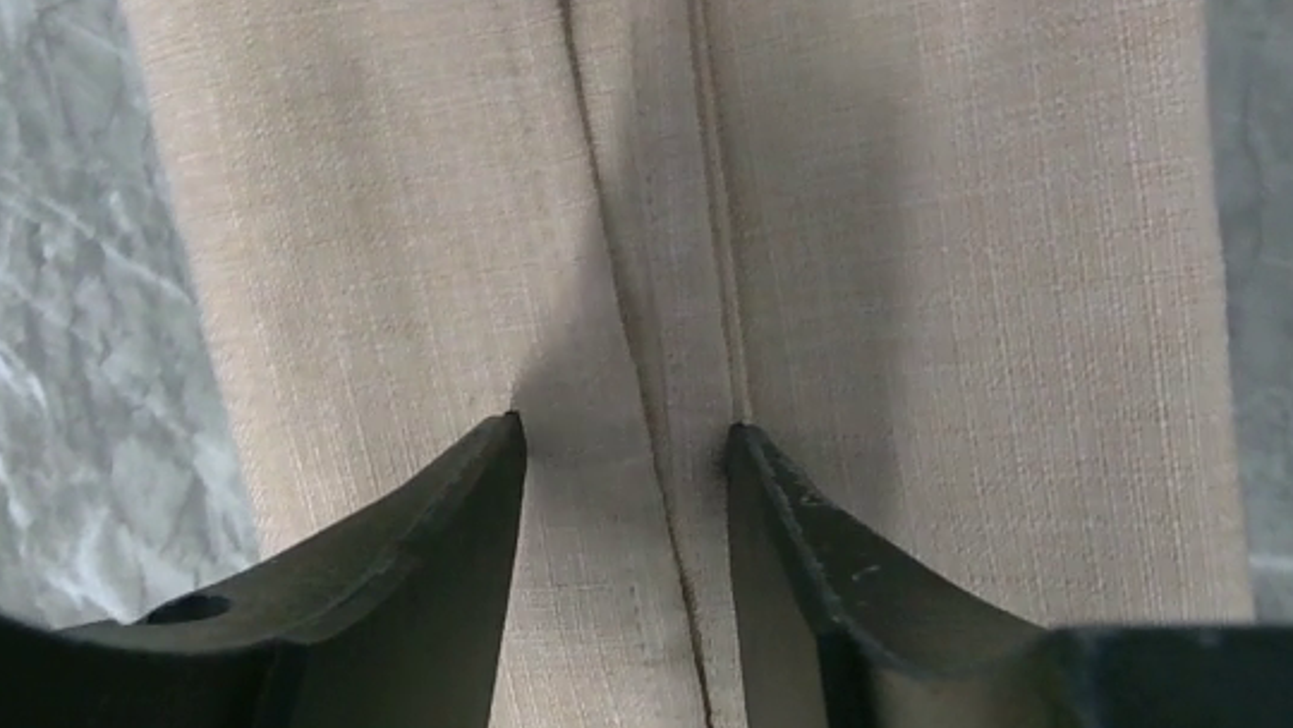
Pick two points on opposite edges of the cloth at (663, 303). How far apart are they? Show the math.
Actual span ~ 16.1 cm
Opposite edges: (208, 336), (1218, 264)
Span in pixels = sqrt((1218 - 208)**2 + (336 - 264)**2) = 1013 px
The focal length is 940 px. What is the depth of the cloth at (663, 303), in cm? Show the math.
Distance = focal length * actual span / span in pixels = 940 * 16.1 / 1013 = 14.9 cm
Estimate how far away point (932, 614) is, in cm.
7.5
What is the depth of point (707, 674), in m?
0.154
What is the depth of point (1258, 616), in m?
0.145
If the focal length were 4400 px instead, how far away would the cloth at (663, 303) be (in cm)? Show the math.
Distance = focal length * actual span / span in pixels = 4400 * 16.1 / 1013 = 69.9 cm
